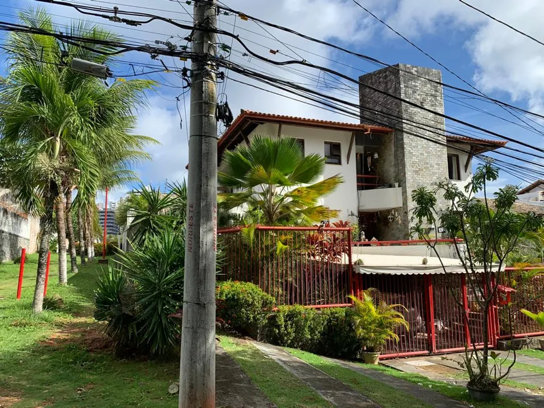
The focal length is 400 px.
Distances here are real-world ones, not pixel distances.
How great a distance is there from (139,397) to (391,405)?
3450 millimetres

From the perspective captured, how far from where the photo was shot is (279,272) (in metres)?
9.07

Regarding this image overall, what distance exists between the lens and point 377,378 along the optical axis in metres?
7.39

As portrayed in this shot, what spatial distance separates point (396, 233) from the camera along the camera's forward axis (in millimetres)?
20328

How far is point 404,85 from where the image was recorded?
20719 mm

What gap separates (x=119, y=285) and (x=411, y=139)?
17.5 metres

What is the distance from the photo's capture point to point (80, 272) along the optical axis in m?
18.3

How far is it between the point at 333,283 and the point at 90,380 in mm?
5763

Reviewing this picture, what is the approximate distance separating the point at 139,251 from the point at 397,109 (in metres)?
17.1

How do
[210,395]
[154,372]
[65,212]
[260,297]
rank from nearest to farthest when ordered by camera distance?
[210,395]
[154,372]
[260,297]
[65,212]

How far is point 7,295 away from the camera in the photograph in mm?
11930

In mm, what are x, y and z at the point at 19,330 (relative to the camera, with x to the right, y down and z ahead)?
(-4867, 2431, 7781)

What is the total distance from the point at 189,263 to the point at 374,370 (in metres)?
5.69

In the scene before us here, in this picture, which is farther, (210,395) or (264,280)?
(264,280)

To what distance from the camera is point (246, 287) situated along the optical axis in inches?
332

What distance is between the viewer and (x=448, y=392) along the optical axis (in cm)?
687

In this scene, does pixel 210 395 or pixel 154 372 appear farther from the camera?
pixel 154 372

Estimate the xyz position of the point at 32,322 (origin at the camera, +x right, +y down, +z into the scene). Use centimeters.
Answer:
(-489, 243, 827)

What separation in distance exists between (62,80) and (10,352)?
663 centimetres

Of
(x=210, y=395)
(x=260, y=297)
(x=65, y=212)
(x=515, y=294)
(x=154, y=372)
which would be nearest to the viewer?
(x=210, y=395)

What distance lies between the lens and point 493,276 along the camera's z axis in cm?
1220

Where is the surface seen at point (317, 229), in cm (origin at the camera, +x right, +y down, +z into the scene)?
(107, 61, 958)

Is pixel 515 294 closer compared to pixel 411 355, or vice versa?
pixel 411 355
